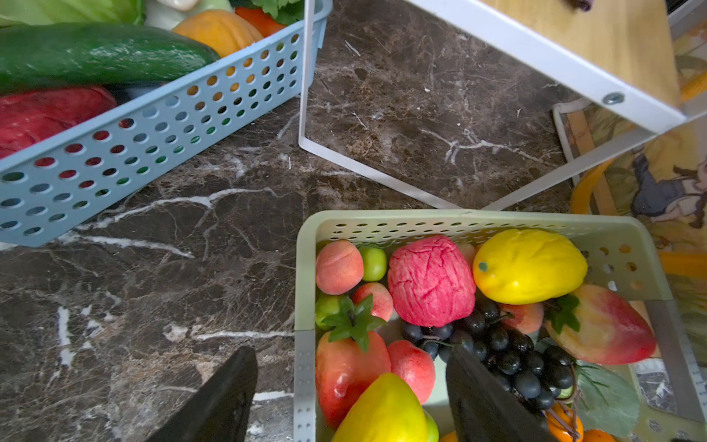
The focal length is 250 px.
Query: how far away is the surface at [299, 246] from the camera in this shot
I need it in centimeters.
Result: 14.7 centimeters
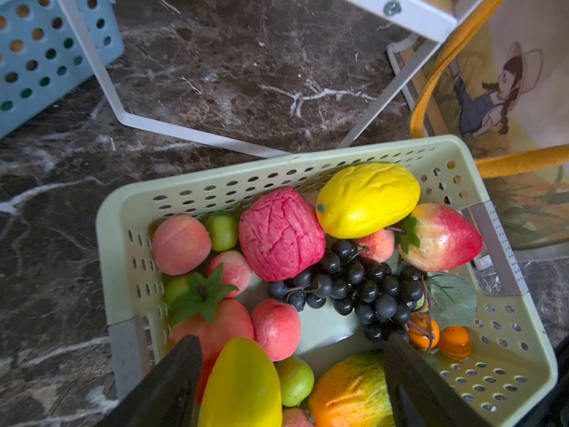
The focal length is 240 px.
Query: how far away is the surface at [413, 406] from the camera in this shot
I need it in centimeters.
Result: 7.3 centimeters
